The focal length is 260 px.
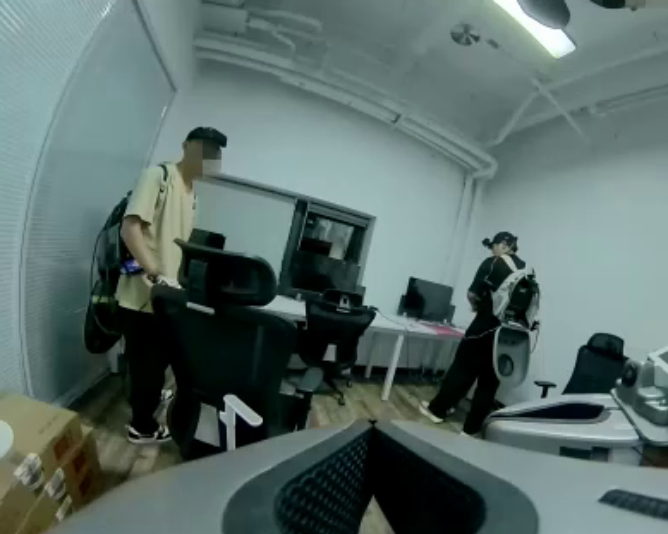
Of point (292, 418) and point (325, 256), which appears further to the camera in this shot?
point (325, 256)

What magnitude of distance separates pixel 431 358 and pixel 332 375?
164.9 cm

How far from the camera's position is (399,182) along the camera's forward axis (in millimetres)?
2856

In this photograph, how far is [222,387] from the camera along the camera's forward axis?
76.9cm

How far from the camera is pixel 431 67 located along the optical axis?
92.78 inches

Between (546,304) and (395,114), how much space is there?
2503mm

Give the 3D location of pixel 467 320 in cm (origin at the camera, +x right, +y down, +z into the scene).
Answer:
(163.9, 64.5, 287.5)

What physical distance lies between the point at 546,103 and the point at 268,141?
3.047 metres

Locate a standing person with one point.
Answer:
[167, 275]

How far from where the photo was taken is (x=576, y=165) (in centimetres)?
190.7

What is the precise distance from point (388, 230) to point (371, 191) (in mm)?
475

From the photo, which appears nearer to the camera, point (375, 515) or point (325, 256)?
point (375, 515)

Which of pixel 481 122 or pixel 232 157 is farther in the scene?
pixel 481 122

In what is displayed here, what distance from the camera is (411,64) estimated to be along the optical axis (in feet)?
7.783

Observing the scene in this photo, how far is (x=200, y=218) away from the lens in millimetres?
2481

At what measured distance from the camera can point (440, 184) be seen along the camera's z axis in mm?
2997

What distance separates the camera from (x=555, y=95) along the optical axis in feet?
6.311

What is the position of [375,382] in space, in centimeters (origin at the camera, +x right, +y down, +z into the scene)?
(42.9, 126.5, 265.3)
